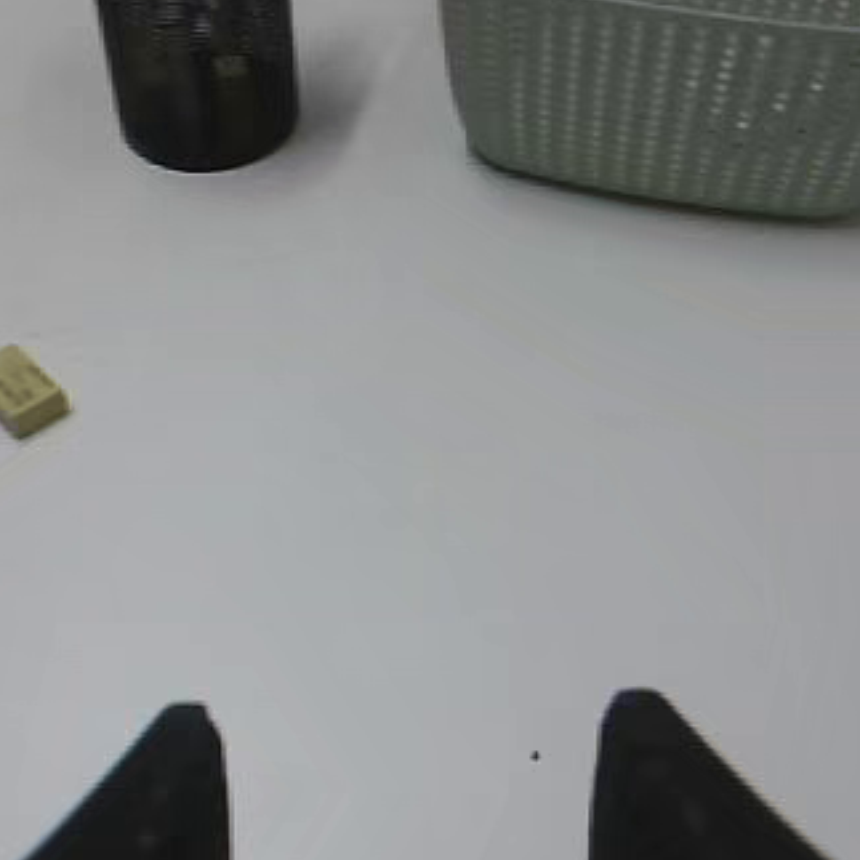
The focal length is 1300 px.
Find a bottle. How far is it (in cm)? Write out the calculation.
Pixel: (195, 14)
Opposite edges: (110, 60), (291, 45)
Size in pixels = √((291 − 110)² + (60 − 45)²) = 182 px
Real size ≈ 7.0 cm
Depth = focal length × real size ÷ size in pixels = 1300 × 7.0 ÷ 182 = 50.0 cm
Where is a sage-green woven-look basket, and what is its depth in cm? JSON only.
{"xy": [746, 75], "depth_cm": 45.1}
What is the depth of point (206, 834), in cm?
10.5
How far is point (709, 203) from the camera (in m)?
0.508
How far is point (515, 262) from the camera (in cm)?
49.5
